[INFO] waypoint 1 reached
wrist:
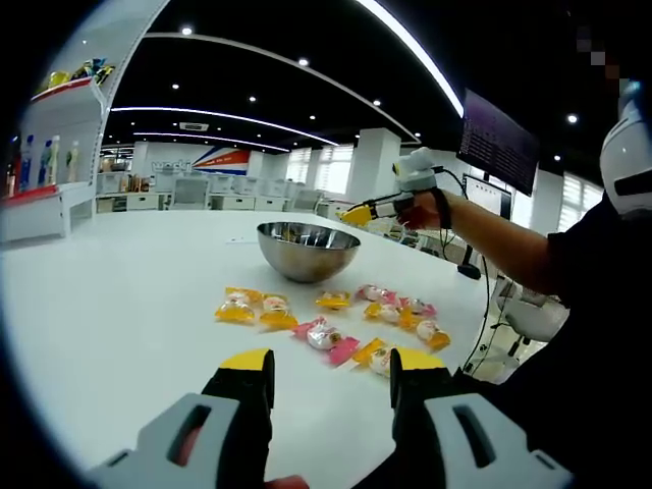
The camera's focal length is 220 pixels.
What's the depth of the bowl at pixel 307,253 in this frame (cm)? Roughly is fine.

about 32 centimeters

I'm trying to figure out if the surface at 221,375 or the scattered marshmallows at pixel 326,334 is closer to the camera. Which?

the surface at 221,375

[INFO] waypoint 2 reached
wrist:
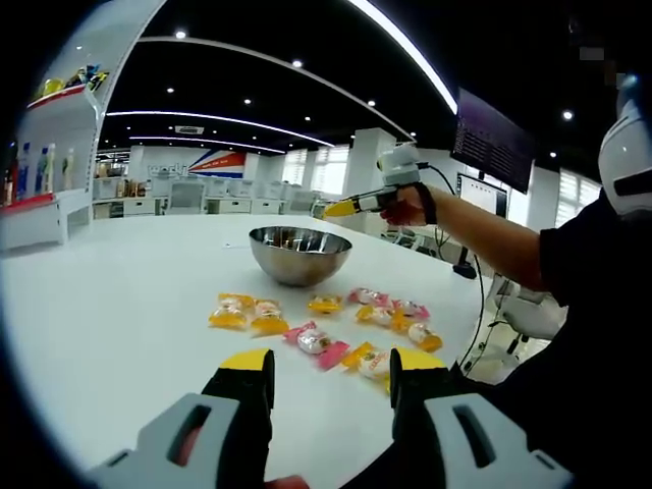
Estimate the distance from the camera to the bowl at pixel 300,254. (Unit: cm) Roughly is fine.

about 32 centimeters

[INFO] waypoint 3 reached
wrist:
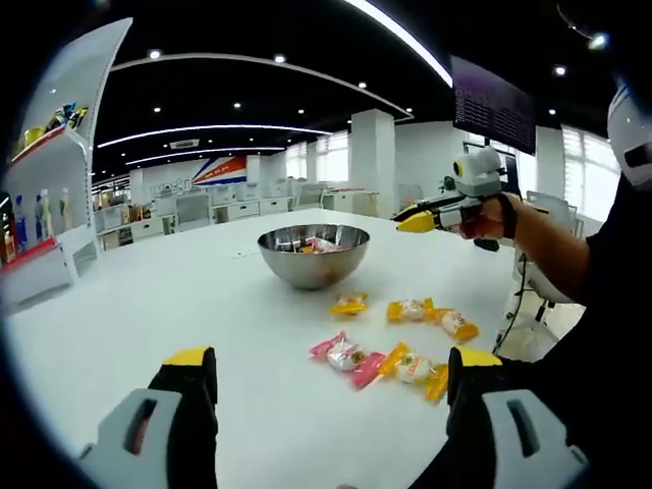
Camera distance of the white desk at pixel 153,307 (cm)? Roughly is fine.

about 28 centimeters

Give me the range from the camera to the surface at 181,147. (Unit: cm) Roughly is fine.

about 473 centimeters

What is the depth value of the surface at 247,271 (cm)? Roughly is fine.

about 46 centimeters

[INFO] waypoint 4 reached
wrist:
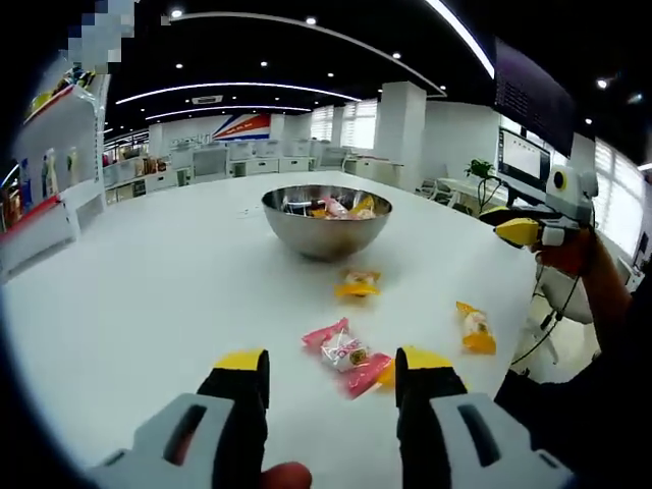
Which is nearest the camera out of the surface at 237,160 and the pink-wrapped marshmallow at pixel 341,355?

the pink-wrapped marshmallow at pixel 341,355

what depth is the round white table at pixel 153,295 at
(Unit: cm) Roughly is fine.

about 21 centimeters

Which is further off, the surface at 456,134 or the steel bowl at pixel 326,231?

the surface at 456,134

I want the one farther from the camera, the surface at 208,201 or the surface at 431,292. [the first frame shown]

the surface at 208,201

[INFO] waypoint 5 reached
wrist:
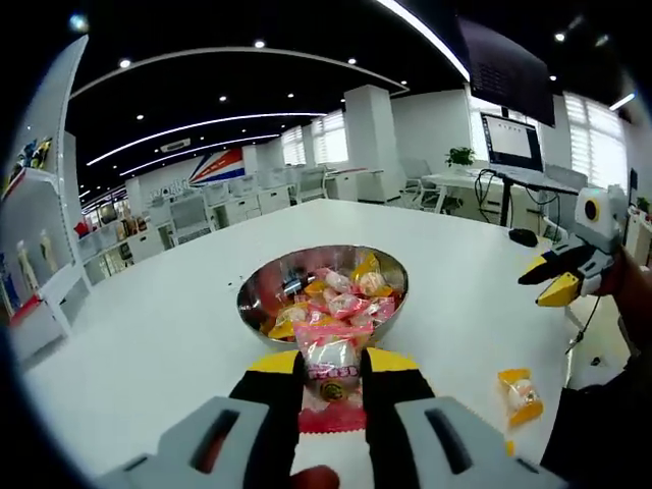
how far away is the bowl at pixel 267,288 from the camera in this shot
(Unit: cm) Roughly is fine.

about 29 centimeters

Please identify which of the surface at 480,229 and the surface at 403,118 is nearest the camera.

the surface at 480,229

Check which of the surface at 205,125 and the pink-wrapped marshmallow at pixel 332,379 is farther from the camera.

the surface at 205,125

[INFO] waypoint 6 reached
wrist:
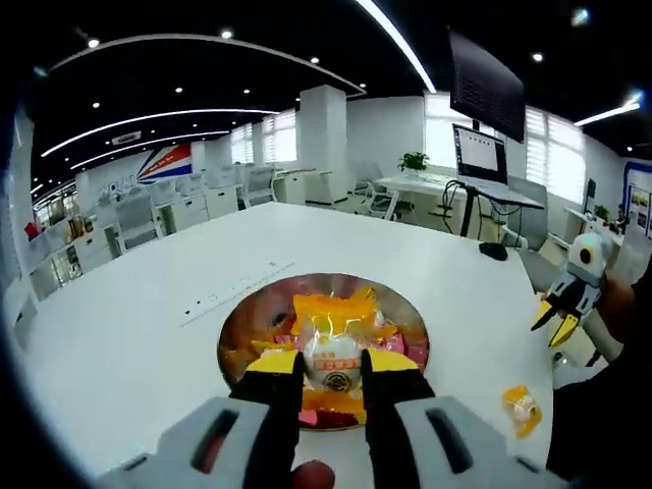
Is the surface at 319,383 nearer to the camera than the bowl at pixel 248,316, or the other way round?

the surface at 319,383

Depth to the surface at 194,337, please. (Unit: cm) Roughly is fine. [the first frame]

about 19 centimeters

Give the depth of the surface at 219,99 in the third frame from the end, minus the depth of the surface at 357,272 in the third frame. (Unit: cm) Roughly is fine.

407 centimeters

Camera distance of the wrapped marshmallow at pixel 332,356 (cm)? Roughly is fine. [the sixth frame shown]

about 10 centimeters

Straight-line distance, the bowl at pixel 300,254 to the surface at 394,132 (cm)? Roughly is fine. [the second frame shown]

about 510 centimeters

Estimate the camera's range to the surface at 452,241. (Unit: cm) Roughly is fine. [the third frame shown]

about 65 centimeters

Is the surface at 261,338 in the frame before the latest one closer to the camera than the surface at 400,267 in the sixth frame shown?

yes

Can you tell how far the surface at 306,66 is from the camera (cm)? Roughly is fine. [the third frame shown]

about 228 centimeters

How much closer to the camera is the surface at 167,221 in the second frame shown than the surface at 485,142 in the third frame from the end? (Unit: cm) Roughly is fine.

256 centimeters

